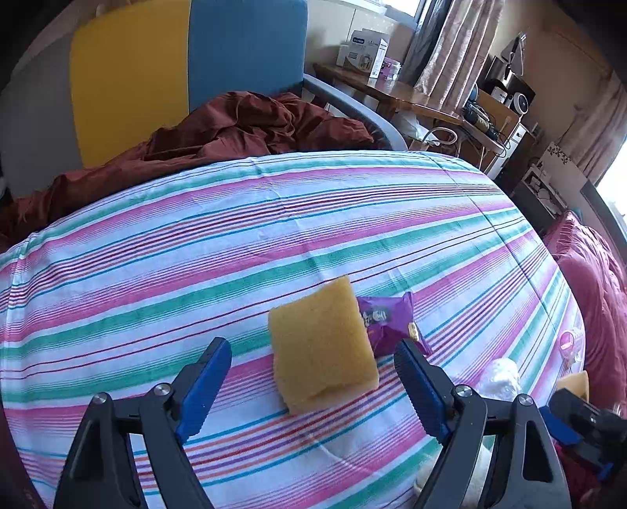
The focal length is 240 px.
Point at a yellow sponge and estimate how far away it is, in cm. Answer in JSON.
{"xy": [325, 365], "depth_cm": 11.9}
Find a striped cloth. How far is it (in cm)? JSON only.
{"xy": [114, 297], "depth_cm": 14.6}
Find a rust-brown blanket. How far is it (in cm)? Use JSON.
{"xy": [238, 124], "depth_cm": 36.3}
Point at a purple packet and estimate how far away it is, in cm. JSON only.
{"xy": [388, 317], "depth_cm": 15.8}
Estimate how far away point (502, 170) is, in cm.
154.1
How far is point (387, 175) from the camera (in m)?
0.31
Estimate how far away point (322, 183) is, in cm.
26.6
